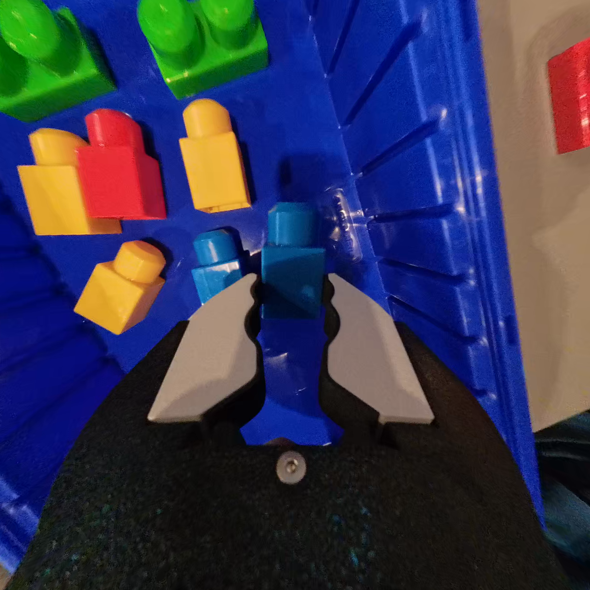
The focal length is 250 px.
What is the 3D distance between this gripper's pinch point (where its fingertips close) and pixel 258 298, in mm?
32

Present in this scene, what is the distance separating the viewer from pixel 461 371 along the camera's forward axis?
0.443 ft

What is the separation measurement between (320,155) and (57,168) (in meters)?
0.16

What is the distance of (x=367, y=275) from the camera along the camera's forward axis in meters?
0.20

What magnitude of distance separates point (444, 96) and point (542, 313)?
23.2 centimetres

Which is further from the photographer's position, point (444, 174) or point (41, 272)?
point (41, 272)

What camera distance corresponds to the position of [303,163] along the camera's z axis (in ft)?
0.58

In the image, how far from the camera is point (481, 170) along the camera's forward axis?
93 mm

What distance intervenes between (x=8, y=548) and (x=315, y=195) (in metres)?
0.26

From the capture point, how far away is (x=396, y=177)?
0.13 metres

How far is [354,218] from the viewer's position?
0.19m

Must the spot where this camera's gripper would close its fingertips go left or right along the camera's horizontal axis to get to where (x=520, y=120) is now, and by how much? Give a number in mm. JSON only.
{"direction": "right", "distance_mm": 166}

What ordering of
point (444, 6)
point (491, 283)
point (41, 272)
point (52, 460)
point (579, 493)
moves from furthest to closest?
point (579, 493) > point (41, 272) > point (52, 460) > point (491, 283) > point (444, 6)

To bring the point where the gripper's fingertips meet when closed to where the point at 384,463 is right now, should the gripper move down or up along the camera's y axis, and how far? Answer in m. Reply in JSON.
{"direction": "down", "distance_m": 0.043}

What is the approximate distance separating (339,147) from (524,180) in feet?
0.49

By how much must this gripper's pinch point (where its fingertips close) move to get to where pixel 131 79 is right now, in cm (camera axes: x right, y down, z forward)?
(-10.4, -12.8, 1.5)

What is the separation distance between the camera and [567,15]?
166 mm

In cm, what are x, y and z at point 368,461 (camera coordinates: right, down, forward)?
(1.5, 3.3, 5.0)

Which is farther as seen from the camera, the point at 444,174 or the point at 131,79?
the point at 131,79

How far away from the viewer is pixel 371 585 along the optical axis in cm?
3.6

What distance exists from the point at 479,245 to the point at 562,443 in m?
0.54

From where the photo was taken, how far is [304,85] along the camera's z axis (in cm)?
16.5

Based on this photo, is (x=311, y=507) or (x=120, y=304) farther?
(x=120, y=304)

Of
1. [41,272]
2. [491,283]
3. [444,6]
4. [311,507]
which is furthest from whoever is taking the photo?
[41,272]

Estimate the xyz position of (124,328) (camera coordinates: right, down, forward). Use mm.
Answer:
(-116, 23, 169)

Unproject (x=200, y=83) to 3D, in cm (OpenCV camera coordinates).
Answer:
(-5.9, -13.2, 15.4)

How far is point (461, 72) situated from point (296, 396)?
0.743 ft
